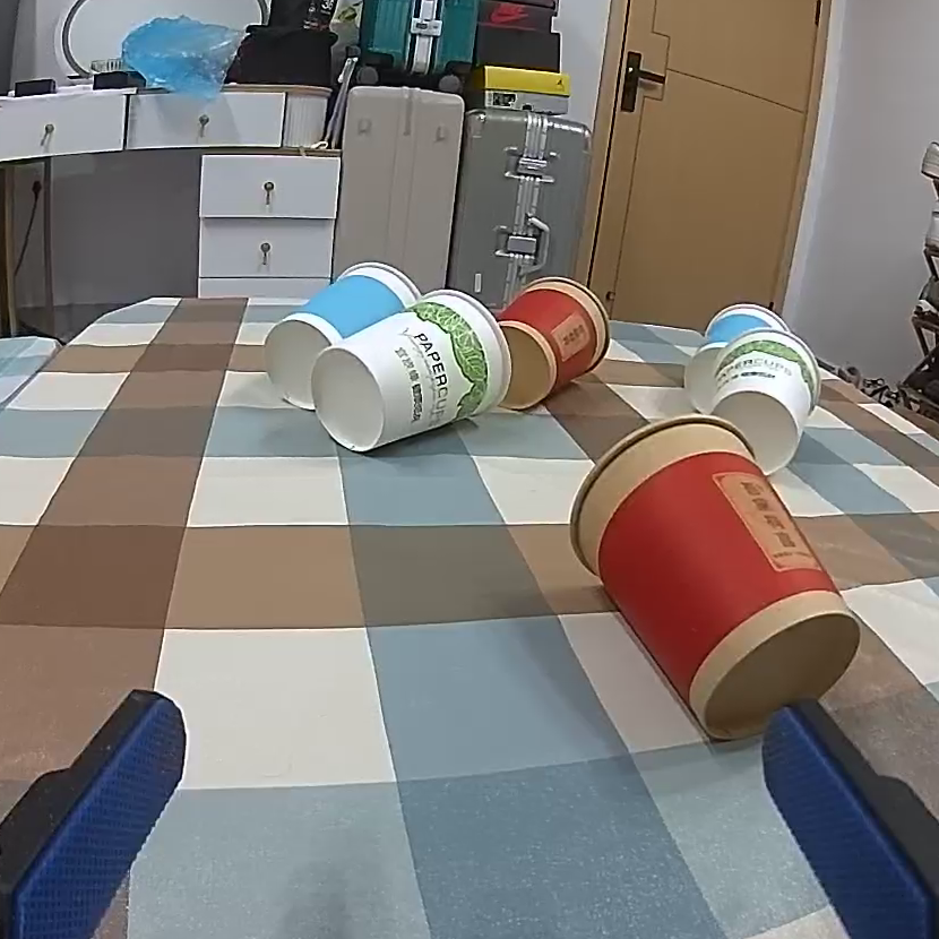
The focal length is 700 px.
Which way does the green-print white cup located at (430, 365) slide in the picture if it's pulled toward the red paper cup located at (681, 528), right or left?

Right

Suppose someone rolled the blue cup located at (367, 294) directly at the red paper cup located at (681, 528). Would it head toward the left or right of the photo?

Right

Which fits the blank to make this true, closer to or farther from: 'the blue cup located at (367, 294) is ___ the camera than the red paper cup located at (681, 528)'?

Farther from

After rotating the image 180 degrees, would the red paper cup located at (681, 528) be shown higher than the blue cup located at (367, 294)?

Yes

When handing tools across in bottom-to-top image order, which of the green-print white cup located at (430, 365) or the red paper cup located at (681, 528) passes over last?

The green-print white cup

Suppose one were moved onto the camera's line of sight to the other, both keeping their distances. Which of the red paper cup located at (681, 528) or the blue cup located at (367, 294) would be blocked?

The blue cup

